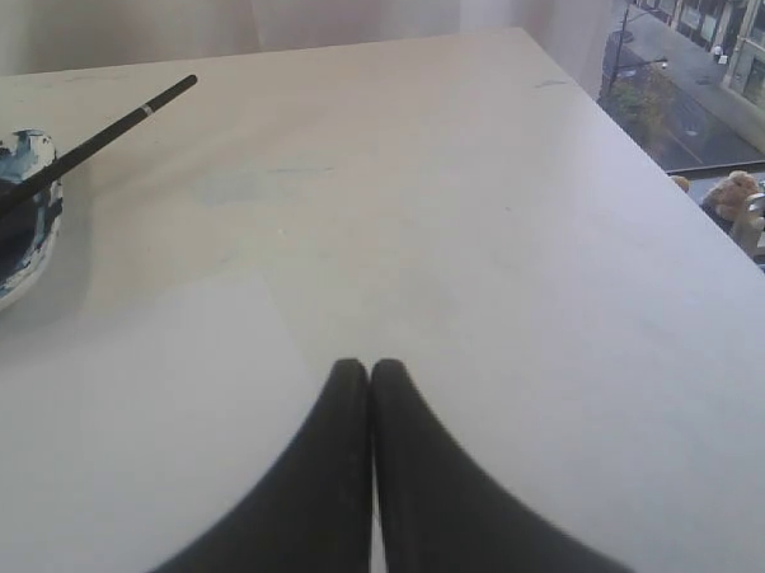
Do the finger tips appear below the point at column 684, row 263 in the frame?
Yes.
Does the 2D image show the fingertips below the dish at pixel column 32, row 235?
Yes.
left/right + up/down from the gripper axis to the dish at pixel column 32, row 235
It's 7.7 in to the left and 2.3 in down in the gripper's frame.
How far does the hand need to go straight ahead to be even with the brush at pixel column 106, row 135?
Something like 14.0 in.
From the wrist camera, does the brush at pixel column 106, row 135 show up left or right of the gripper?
That's left.
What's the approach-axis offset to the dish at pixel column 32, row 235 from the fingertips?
About 10.4 in, forward only.
